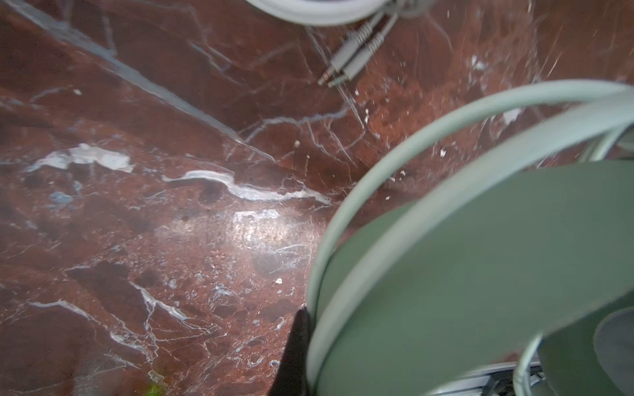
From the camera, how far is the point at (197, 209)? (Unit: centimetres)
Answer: 16.8 cm
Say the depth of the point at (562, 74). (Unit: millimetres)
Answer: 213 mm
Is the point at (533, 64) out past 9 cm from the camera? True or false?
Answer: true
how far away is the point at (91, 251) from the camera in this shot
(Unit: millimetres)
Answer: 159 mm
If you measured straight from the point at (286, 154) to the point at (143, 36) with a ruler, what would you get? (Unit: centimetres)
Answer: 10.5 cm
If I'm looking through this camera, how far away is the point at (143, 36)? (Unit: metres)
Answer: 0.129 m
